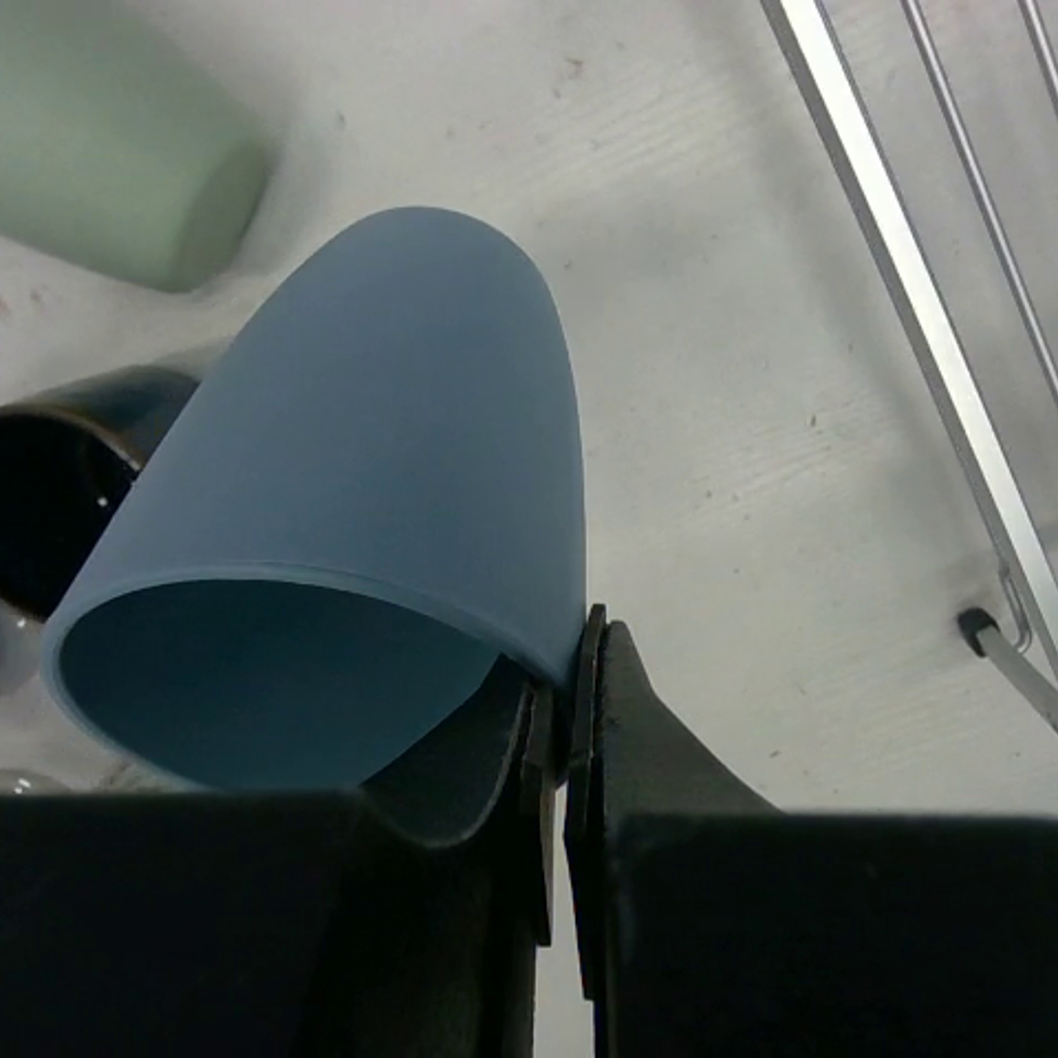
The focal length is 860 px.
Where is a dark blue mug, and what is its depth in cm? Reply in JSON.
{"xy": [31, 474], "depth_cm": 24.3}
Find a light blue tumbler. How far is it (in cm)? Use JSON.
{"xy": [362, 463], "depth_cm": 11.5}
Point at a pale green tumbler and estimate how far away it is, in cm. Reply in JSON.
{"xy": [76, 133], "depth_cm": 21.9}
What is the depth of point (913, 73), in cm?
26.0
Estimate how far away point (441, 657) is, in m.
0.167
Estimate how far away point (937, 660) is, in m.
0.329
